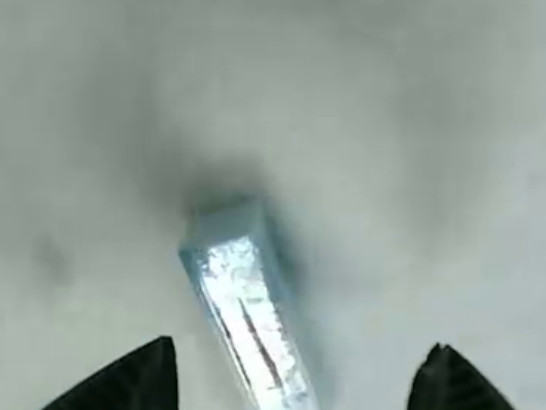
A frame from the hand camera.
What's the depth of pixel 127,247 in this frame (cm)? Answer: Maybe 14.5 centimeters.
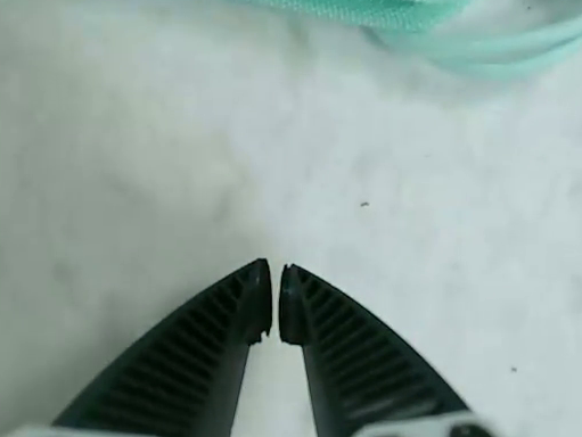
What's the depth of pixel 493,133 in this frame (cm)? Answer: Maybe 19.2 centimeters.
